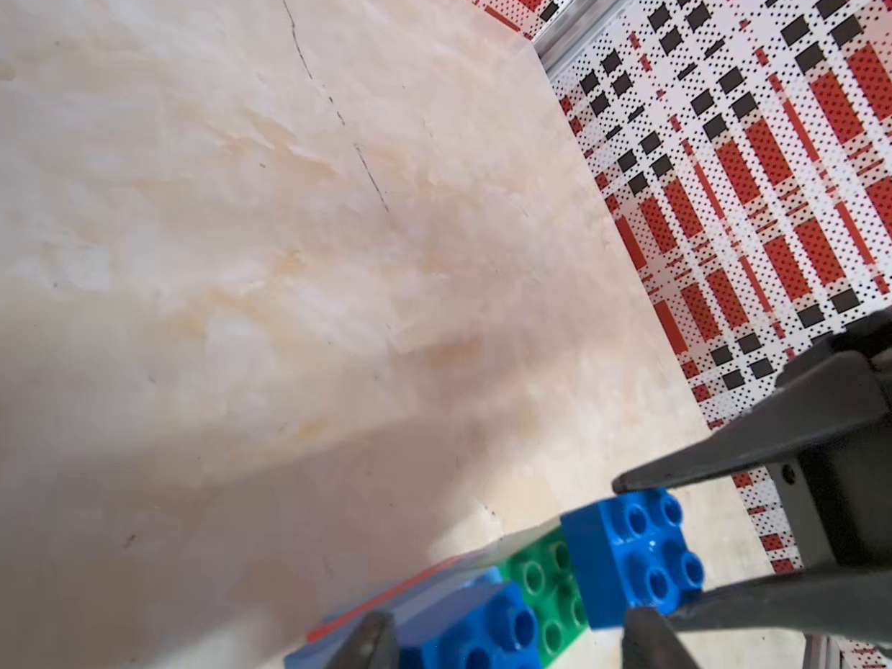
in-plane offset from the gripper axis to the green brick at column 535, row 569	right: 1 centimetre, down: 3 centimetres
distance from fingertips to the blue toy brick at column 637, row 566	6 centimetres
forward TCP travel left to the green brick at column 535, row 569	4 centimetres
